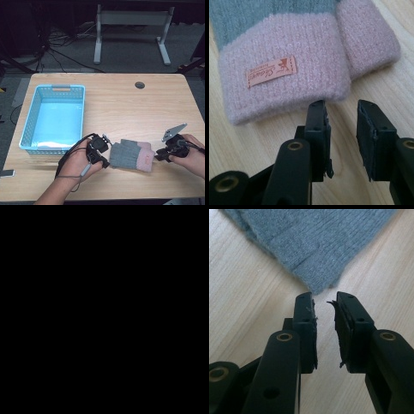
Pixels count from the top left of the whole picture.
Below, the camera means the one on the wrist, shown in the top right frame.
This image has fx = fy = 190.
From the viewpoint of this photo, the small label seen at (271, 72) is 11.7 centimeters away.
